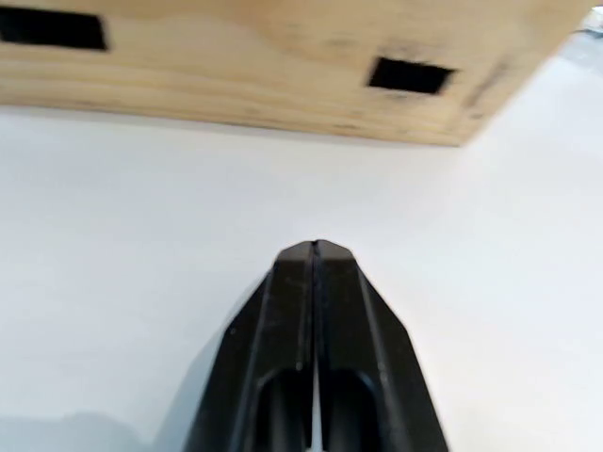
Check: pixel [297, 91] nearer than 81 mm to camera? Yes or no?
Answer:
no
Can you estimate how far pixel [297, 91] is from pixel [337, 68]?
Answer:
~20 mm
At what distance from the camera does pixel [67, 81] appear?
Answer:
~119 mm
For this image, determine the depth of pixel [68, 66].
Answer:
~114 mm
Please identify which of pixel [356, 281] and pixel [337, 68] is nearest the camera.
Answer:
pixel [356, 281]
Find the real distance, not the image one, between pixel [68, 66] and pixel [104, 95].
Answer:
~15 mm
